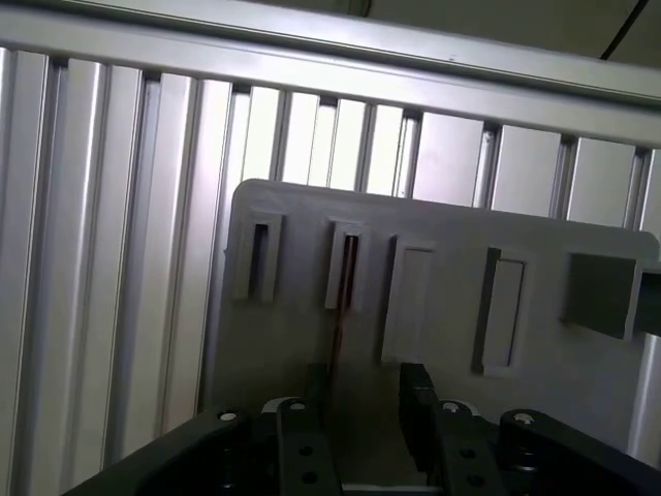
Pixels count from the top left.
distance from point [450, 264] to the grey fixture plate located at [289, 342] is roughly 0.081 m
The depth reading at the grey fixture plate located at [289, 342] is 0.183 m.
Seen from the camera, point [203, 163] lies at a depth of 0.183 m.
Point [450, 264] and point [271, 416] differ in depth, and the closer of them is point [271, 416].
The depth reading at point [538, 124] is 0.195 m.
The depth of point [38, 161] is 0.177 m.
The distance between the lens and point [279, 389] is 0.184 m.
